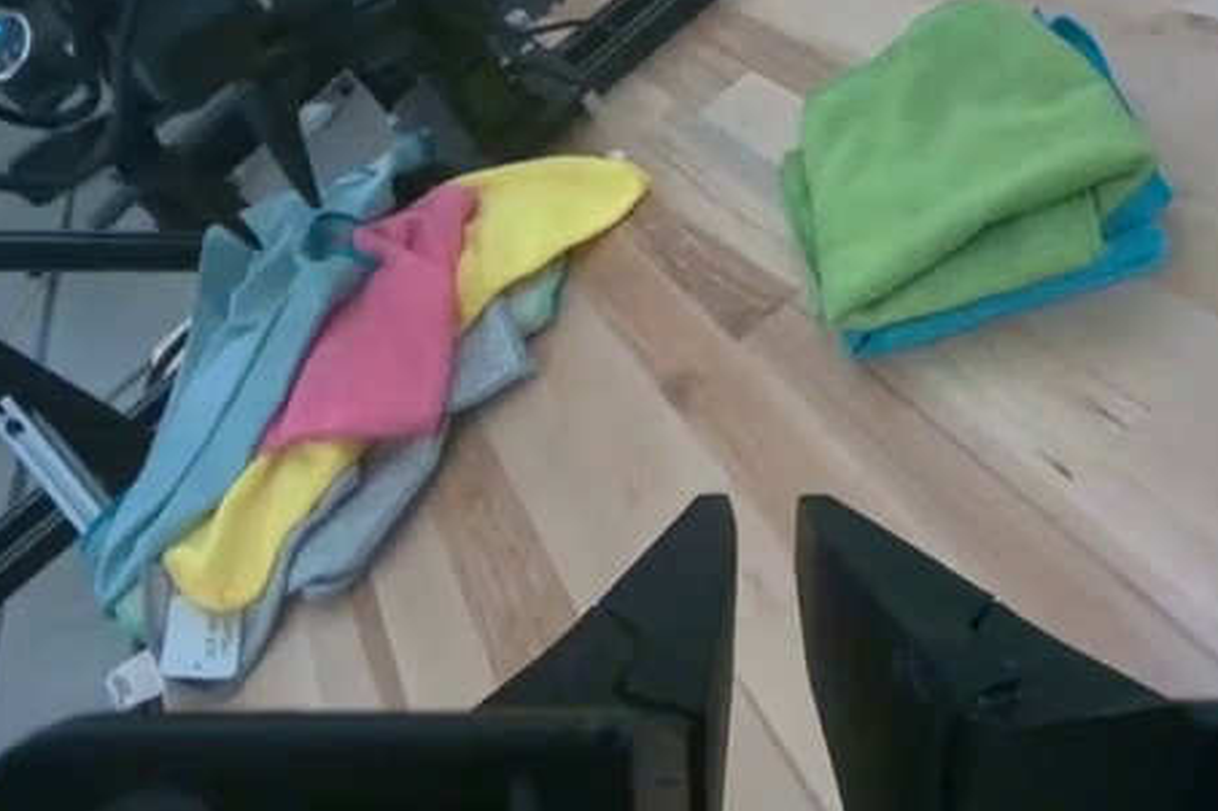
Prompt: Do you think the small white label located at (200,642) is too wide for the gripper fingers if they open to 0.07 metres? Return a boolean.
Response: False

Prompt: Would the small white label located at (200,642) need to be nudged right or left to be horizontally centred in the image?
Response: Right

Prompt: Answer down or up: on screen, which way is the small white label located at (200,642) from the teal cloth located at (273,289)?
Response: Down

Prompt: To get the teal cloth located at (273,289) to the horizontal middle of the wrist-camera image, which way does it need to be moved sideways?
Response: Right

